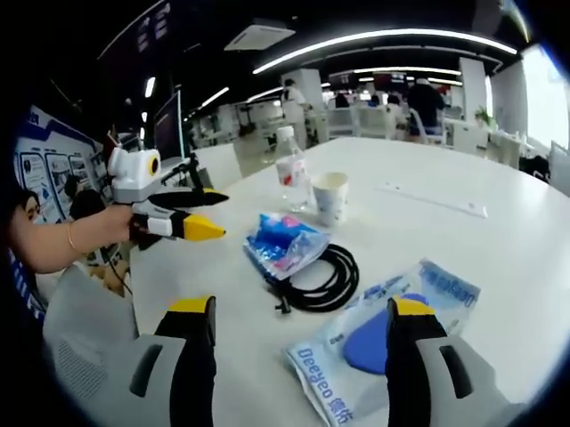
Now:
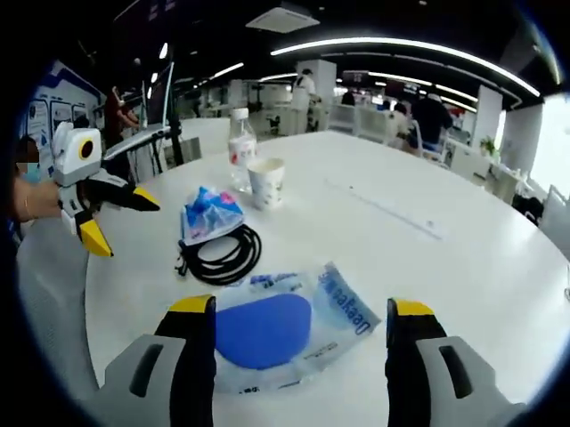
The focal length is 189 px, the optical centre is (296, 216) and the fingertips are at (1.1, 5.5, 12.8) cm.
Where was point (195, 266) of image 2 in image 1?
[297, 299]
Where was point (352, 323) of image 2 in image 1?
[460, 300]
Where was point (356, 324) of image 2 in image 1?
[463, 300]
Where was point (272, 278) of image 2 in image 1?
[383, 287]
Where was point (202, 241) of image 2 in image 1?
[295, 271]
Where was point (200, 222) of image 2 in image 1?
[291, 251]
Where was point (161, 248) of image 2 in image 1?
[239, 290]
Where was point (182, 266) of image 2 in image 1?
[282, 304]
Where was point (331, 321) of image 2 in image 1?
[445, 305]
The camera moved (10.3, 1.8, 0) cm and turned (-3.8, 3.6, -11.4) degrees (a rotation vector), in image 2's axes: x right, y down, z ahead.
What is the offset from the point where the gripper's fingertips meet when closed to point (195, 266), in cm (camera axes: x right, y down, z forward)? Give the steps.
Same point in image 1: (297, 299)
Lens distortion: too large to triangulate
Estimated depth ≈ 21.7 cm
Right of the camera ≈ -13.3 cm
Down from the camera ≈ 6.6 cm
From the fingertips = (right, down, depth) − fingertips = (-13.3, 6.6, 21.7) − (1.1, 5.5, 12.8) = (-14.4, 1.1, 8.9) cm
Would the fingertips close on that exact spot? no
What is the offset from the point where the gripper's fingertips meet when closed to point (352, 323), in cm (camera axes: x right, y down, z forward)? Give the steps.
Same point in image 1: (460, 300)
Lens distortion: too large to triangulate
Estimated depth ≈ 15.6 cm
Right of the camera ≈ 5.4 cm
Down from the camera ≈ 10.3 cm
From the fingertips = (right, down, depth) − fingertips = (5.4, 10.3, 15.6) − (1.1, 5.5, 12.8) = (4.3, 4.8, 2.8) cm
Would the fingertips close on that exact spot? no
